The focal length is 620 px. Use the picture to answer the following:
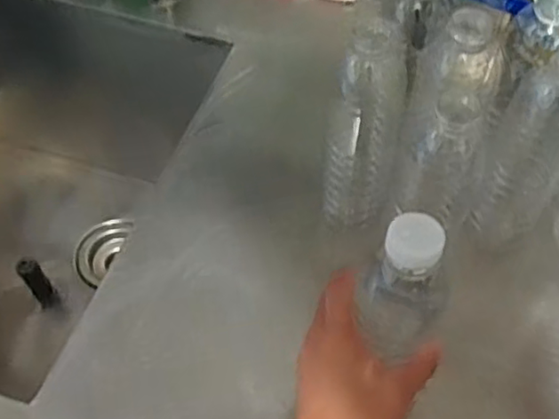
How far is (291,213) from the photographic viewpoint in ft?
1.904

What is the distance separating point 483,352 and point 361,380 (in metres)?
0.182

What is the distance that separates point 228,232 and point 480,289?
235 mm

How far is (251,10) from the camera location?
2.426 ft

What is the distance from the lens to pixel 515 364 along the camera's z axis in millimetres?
509

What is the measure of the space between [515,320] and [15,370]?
694mm

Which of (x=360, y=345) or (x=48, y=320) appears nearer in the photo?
(x=360, y=345)

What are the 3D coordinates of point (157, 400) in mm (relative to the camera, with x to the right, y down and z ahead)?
(-95, 150, 492)

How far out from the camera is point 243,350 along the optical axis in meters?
0.518

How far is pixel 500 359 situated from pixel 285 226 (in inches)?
8.64

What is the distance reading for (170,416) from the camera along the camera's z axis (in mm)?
488

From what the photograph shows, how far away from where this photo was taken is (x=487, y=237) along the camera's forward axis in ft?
1.827

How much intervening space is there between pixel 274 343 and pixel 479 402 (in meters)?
0.172

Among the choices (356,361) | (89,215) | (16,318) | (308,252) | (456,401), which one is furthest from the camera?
(89,215)

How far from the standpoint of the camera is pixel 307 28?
0.706 meters

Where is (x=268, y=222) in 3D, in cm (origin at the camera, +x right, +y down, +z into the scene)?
(-1.0, 1.2, 58.3)

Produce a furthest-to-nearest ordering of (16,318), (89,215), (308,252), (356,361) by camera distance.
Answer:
(89,215) → (16,318) → (308,252) → (356,361)

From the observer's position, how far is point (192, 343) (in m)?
0.519

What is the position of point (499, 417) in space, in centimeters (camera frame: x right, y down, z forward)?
(17.5, 16.5, 48.5)

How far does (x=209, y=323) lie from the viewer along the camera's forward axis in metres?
0.529

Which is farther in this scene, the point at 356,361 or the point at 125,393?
the point at 125,393

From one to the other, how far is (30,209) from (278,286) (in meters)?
0.669

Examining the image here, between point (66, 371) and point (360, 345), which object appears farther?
point (66, 371)
